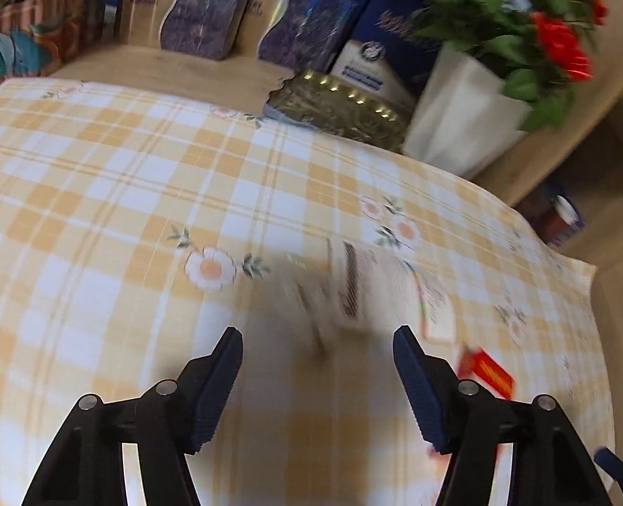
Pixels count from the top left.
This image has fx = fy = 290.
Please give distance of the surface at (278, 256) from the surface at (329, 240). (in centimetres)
4.4
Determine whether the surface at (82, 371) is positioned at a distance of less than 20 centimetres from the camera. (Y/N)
Y.
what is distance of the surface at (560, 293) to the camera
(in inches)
14.7
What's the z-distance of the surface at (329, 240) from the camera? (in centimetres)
21.1
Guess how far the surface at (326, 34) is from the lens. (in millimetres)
373
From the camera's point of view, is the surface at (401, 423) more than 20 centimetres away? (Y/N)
N.
